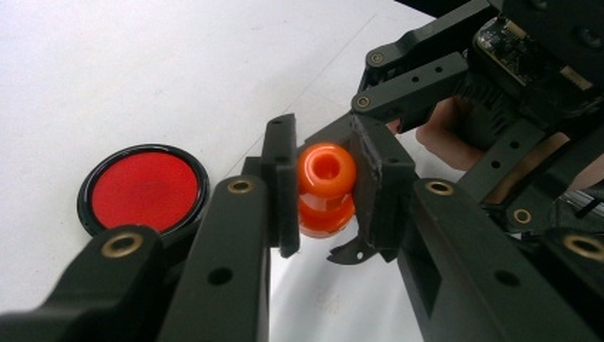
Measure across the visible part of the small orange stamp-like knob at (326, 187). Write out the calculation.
Real size ≈ 3.3 cm
Endpoints: (326, 143), (326, 235)
Size in the image = 235 - 143 = 92 px
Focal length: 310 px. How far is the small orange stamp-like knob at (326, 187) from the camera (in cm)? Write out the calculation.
Depth = focal length · real size / size in the image = 310 · 3.3 / 92 = 11.1 cm
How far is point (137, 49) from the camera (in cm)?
25.8
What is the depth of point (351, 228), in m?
0.200
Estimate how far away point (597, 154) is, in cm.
11.0
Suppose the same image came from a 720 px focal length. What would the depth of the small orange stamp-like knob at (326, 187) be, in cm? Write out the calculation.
Depth = focal length · real size / size in the image = 720 · 3.3 / 92 = 25.8 cm
